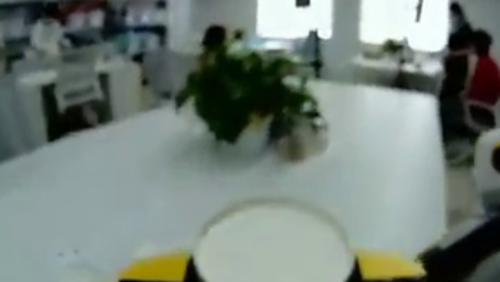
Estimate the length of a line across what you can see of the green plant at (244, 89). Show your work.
Real span: about 22.1 cm
Opposite edges: (239, 50), (249, 126)
Span in the image = sqrt((249 - 239)^2 + (126 - 50)^2) = 77 px
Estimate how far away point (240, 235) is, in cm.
9.9
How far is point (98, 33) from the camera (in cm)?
455.4
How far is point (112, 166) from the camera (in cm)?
78.2
